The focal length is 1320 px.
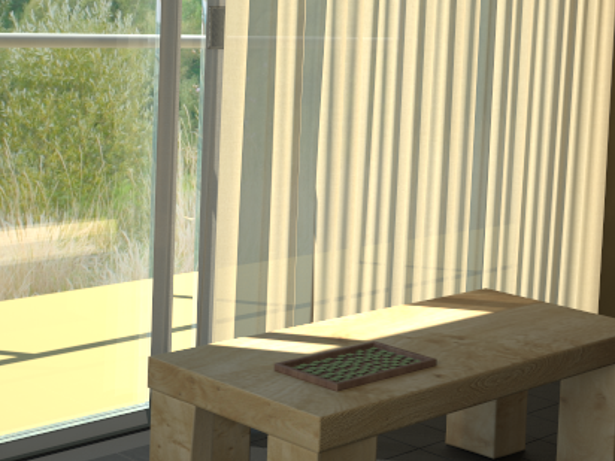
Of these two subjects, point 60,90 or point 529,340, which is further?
point 60,90

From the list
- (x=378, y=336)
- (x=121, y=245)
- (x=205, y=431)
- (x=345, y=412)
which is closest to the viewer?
(x=345, y=412)

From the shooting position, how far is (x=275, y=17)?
341 centimetres

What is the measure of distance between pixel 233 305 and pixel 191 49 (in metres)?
0.69

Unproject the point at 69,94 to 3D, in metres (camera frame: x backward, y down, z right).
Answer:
(-3.28, -0.34, -0.59)

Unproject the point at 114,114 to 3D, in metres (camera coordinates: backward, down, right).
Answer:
(-3.38, -0.30, -0.49)

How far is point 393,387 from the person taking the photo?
8.66 feet

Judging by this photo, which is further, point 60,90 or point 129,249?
point 129,249

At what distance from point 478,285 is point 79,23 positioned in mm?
1579

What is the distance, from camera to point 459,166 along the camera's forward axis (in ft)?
13.3

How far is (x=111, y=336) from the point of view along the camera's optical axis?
3488 mm

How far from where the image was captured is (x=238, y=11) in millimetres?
3332

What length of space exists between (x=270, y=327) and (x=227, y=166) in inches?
18.8

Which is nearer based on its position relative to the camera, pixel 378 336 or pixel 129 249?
pixel 378 336

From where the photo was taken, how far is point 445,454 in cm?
346

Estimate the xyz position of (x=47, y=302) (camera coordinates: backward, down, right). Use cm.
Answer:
(-333, 17, -64)

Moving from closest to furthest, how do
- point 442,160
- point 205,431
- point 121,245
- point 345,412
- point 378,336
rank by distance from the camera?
point 345,412, point 205,431, point 378,336, point 121,245, point 442,160

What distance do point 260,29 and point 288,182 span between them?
43 cm

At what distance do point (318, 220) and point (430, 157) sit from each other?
473 millimetres

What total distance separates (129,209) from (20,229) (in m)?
0.32

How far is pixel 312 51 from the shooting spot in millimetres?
3539

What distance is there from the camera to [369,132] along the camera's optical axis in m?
3.74

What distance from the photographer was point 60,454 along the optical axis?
11.1 ft
